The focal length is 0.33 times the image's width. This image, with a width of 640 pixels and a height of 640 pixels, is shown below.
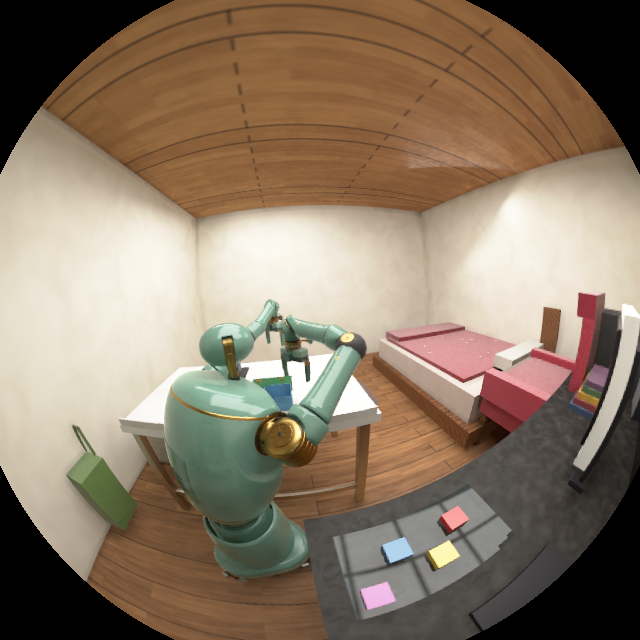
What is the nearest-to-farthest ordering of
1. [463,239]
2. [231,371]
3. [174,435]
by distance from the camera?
[174,435], [231,371], [463,239]

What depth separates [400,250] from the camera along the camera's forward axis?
11.868 ft

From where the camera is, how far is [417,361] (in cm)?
204.1

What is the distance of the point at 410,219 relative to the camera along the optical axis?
11.657 ft

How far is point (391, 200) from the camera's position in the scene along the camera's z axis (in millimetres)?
3040

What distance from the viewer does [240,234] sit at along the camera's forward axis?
3121 millimetres

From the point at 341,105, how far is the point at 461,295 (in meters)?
3.149

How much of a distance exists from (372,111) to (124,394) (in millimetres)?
3005

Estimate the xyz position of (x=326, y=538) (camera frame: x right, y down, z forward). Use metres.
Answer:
(0.015, 0.505, 0.302)

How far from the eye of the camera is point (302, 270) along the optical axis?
11.131 ft

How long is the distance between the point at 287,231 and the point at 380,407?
114.69 inches

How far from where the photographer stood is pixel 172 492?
76.9 cm

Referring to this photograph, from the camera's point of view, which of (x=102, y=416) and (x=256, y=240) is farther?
(x=256, y=240)

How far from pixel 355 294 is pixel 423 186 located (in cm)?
211.5

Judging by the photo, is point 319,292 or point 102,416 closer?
point 102,416

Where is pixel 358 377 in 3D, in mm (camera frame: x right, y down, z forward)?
(544, 812, 2885)

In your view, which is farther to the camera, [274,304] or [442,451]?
[442,451]

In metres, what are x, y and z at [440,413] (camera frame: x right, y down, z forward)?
(1.062, 0.824, 1.533)

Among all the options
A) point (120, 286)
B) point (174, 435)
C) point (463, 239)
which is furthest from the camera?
point (463, 239)

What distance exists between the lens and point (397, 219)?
3.512 m

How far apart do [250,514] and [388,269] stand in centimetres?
383.7

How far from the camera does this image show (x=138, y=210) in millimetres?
1374

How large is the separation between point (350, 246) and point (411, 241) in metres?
1.275
